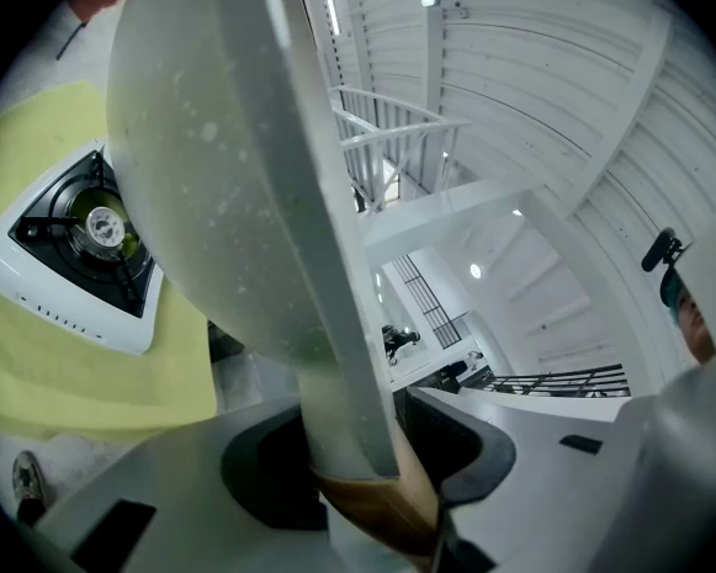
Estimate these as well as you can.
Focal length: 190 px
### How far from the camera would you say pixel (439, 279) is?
6.39 m.

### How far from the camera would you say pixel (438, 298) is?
6.13 m.

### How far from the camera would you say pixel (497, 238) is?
4.44 m.

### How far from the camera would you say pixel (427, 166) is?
1.18 m.

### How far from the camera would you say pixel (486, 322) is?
5.52 m.

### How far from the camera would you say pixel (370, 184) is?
1.26 m.

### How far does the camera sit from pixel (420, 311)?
6.01 m.

